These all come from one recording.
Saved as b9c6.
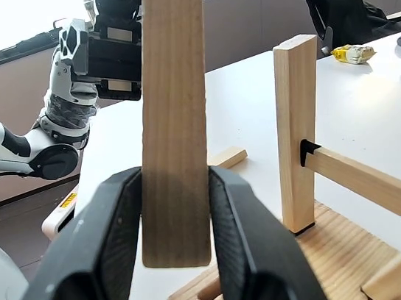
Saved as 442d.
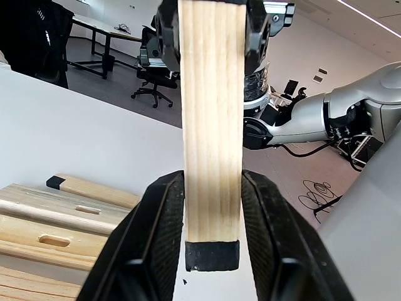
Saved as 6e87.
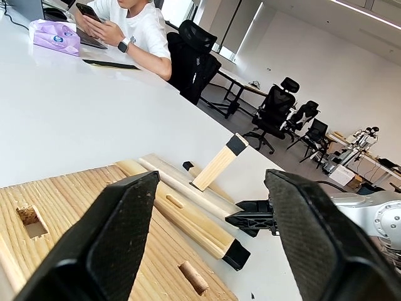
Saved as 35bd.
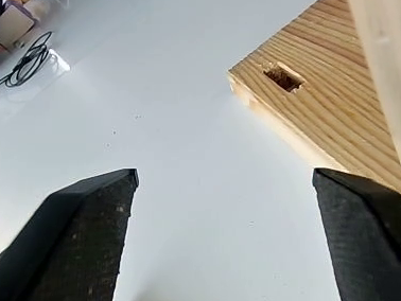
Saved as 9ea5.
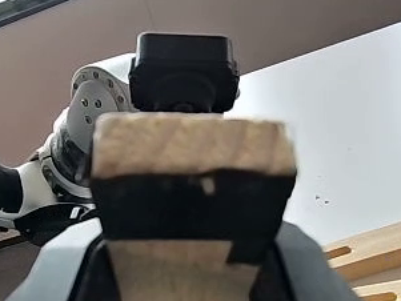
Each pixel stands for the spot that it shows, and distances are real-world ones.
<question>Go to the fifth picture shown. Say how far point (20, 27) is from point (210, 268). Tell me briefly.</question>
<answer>Best guess: 1373 millimetres.</answer>
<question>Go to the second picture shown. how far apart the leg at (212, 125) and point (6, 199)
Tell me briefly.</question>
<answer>approx 290 millimetres</answer>
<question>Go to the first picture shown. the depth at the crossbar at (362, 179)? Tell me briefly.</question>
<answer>193 millimetres.</answer>
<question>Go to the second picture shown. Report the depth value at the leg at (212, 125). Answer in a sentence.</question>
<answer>It's roughly 95 millimetres from the lens.</answer>
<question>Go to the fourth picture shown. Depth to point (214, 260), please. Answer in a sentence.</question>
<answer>It's about 190 millimetres away.</answer>
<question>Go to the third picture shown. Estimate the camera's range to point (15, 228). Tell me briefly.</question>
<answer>About 159 millimetres.</answer>
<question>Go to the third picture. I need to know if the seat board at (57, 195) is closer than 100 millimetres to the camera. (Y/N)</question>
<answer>N</answer>
